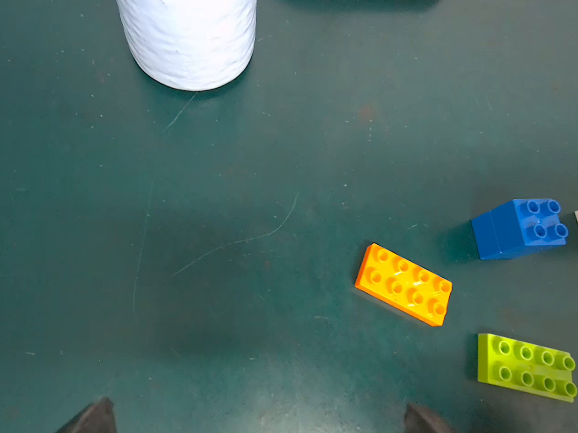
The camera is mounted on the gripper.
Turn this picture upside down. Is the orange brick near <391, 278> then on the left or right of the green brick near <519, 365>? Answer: right
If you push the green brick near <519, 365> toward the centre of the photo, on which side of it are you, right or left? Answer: right
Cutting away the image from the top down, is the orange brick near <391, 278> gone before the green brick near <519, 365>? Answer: yes
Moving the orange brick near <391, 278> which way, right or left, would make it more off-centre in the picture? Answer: right
